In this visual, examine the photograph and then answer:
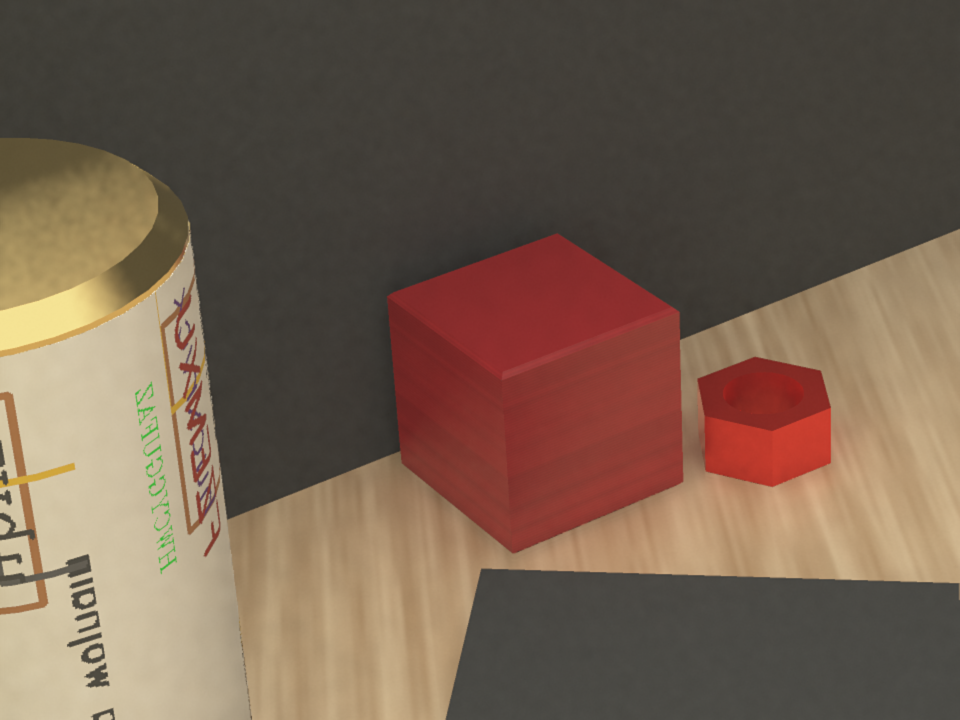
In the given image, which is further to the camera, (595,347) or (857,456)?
(857,456)

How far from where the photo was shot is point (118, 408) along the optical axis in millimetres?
391

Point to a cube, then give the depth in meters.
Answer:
(537, 390), 0.519 meters

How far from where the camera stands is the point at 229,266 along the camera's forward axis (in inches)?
20.73

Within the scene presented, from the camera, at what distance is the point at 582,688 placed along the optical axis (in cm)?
49.2

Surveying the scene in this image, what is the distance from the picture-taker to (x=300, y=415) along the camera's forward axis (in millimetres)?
551

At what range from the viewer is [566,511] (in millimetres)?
537

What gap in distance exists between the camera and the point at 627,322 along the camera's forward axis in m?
0.527

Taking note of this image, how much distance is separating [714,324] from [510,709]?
14.6cm

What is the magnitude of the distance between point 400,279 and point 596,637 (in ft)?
0.297

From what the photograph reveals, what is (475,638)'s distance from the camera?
1.664 ft

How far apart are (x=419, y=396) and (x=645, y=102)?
0.264 feet

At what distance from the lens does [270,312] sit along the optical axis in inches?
21.13

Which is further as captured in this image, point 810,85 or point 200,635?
point 810,85

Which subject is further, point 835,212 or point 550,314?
point 835,212

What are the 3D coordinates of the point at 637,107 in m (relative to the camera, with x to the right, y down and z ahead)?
(0.033, -0.053, 0.569)

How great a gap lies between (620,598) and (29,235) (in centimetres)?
16.2

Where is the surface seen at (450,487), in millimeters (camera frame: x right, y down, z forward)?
(-6, 26, 548)
